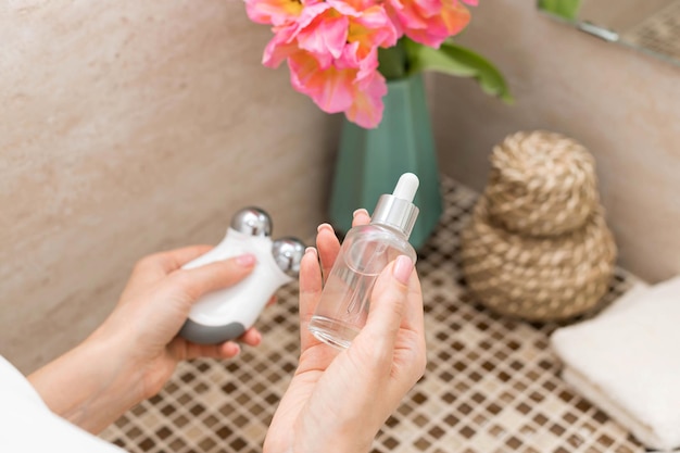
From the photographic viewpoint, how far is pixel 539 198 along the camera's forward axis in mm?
1069

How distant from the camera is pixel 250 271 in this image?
954 millimetres

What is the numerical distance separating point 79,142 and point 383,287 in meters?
0.47

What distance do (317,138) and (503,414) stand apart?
459mm

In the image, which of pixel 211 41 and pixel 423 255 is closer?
pixel 211 41

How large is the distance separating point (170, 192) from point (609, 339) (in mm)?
568

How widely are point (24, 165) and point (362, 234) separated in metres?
0.42

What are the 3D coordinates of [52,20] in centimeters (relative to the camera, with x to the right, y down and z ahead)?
(-29, -21, 89)

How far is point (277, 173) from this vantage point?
123 cm

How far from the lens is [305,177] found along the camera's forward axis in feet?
4.18

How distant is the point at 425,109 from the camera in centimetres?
117

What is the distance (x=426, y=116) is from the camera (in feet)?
3.84

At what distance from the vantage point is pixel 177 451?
104 centimetres

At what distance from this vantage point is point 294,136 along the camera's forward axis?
122 centimetres

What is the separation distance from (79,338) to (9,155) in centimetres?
29

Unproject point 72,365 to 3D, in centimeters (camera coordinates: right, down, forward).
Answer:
(-27, 14, 90)

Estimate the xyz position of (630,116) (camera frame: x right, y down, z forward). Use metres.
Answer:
(0.37, -0.14, 1.13)

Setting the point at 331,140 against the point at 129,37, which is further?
the point at 331,140

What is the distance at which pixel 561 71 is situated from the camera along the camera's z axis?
3.86 ft

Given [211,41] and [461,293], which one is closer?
[211,41]

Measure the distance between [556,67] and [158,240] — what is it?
0.57 metres
